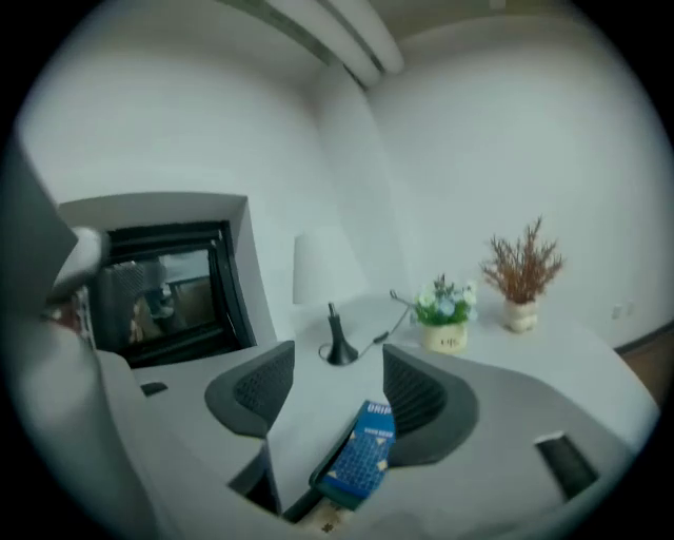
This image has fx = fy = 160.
How much further from the camera does pixel (256, 293) appear to be than pixel (375, 370)?
A. 267mm
B. 163mm
C. 100mm
D. 61mm
Answer:
A
Is pixel (355, 205) set back farther from the camera than pixel (318, 398)?
A. Yes
B. No
Answer:
A
Give an estimate of the distance between pixel (203, 306) and pixel (308, 370).
A. 1996mm
B. 1270mm
C. 3138mm
D. 4932mm
Answer:
B
Looking at this photo, is pixel (203, 306) farther from the camera than pixel (376, 131)?
A. No
B. Yes
Answer:
B
Estimate the camera's range to pixel (308, 370).
A. 398mm
B. 659mm
Answer:
A
Estimate the true distance between pixel (318, 398) and pixel (375, 370).
A. 153mm
B. 106mm
Answer:
A
Please estimate how far pixel (355, 205) lies from pixel (376, 131).
A. 232mm
B. 341mm
C. 158mm
D. 501mm
Answer:
D
